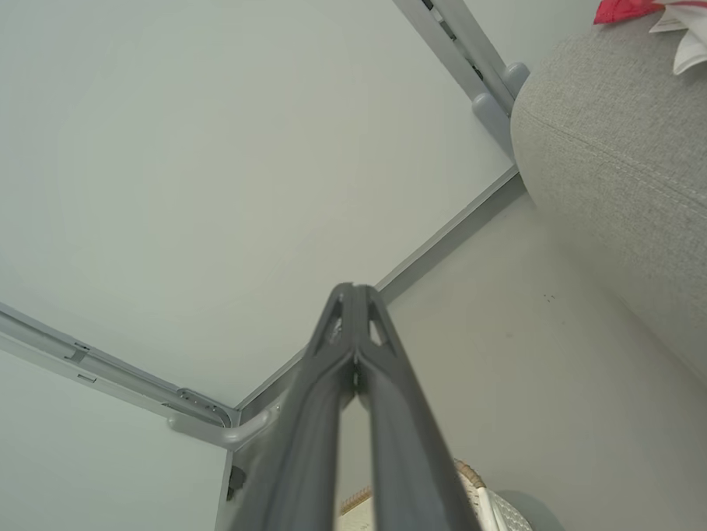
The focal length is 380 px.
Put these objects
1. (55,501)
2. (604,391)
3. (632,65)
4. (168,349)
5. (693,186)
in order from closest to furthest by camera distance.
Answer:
1. (693,186)
2. (632,65)
3. (604,391)
4. (55,501)
5. (168,349)

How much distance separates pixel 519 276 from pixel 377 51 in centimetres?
44.3

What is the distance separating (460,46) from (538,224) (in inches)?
13.37

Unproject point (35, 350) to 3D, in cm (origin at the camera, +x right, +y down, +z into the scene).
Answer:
(-63.1, 17.0, 72.0)

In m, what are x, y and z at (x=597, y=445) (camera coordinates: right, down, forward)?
(0.287, 0.212, 0.446)

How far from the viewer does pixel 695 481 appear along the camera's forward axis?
1.199 feet

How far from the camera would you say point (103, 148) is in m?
0.62

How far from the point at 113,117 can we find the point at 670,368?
0.85 metres

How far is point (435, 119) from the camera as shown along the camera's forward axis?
2.186ft

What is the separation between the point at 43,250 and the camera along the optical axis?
2.301ft

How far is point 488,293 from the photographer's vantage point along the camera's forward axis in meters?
0.70

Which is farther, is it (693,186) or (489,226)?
(489,226)

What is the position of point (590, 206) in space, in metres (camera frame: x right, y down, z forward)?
(0.182, -0.045, 0.293)

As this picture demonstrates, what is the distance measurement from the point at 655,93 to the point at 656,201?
7.2 centimetres

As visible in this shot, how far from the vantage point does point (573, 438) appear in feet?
1.54

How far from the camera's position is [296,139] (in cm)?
65.6

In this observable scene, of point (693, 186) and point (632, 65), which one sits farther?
point (632, 65)

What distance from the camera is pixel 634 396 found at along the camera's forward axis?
446 millimetres

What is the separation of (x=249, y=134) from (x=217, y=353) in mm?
528

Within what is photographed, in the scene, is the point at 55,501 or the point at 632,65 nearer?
the point at 632,65

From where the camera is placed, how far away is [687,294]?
221mm

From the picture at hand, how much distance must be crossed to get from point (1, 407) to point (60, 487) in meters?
0.17

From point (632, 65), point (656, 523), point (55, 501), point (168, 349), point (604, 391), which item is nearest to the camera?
point (632, 65)
